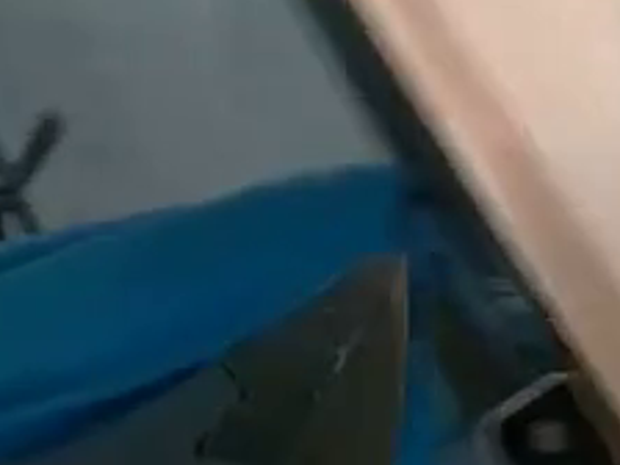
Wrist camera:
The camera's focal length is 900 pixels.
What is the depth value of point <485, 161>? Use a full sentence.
Relative to the camera, point <485, 161> sits at a depth of 260 millimetres.
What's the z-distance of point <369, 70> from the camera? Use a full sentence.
The distance between the lens and point <369, 70> is 281 millimetres.
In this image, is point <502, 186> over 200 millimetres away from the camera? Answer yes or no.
yes
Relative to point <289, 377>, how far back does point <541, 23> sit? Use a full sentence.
The camera's distance to point <541, 23> is greater than its distance to point <289, 377> by 163 millimetres.
